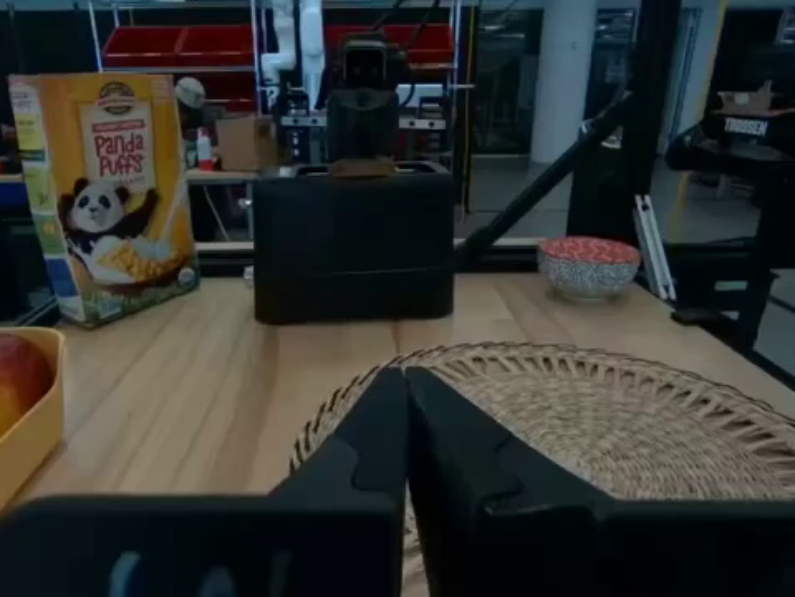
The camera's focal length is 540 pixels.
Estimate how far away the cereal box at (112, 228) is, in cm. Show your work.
Physical size ≈ 25.6 cm
Endpoints: (89, 75), (125, 312)
Size in the image = √((125 − 89)² + (312 − 75)²) = 240 px
Depth = focal length × physical size ÷ size in the image = 540 × 25.6 ÷ 240 = 57.6 cm
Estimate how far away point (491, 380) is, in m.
0.47
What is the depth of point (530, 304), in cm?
64.9
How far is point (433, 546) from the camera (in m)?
0.08
